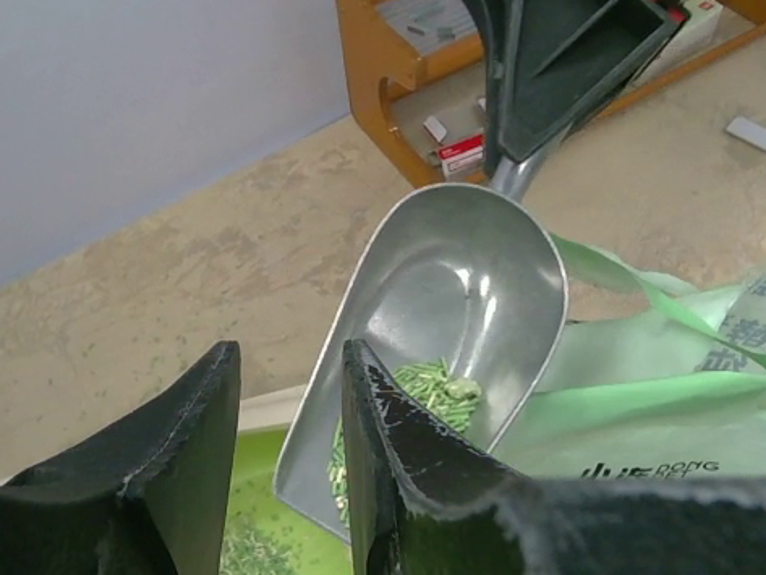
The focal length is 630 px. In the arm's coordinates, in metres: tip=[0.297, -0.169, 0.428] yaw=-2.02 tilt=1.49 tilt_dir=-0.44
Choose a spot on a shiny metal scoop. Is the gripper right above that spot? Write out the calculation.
Shiny metal scoop: at (459, 277)
Going straight down, the gripper lands at: (339, 466)
Gap right in the image ≈ 0.051 m
Gap up in the image ≈ 0.077 m
Image right, in the arm's axes = (cos(yaw), sin(yaw)) = (cos(-2.02), sin(-2.02)) = (-0.434, -0.901)
Image up, in the arm's axes = (-sin(yaw), cos(yaw)) = (0.901, -0.434)
Move = gap right · image right + gap up · image up = 0.051 · (-0.434, -0.901) + 0.077 · (0.901, -0.434) = (0.047, -0.079) m
Target = tip + move = (0.297, -0.169) + (0.047, -0.079) = (0.344, -0.248) m
Distance to move = √(0.047² + (-0.079)²) = 0.092 m
Lined up (within 0.02 m)? 0.092 ≥ 0.02, so no
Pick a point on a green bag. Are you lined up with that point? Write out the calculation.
Green bag: at (711, 383)
Going straight down, the gripper lands at: (339, 466)
Gap right in the image ≈ 0.143 m
Gap up in the image ≈ 0.036 m
Image right, in the arm's axes = (cos(yaw), sin(yaw)) = (cos(-2.02), sin(-2.02)) = (-0.434, -0.901)
Image up, in the arm's axes = (-sin(yaw), cos(yaw)) = (0.901, -0.434)
Move = gap right · image right + gap up · image up = 0.143 · (-0.434, -0.901) + 0.036 · (0.901, -0.434) = (-0.030, -0.144) m
Target = tip + move = (0.297, -0.169) + (-0.030, -0.144) = (0.267, -0.313) m
Distance to move = √((-0.030)² + (-0.144)²) = 0.147 m
Lined up (within 0.02 m)? 0.147 ≥ 0.02, so no
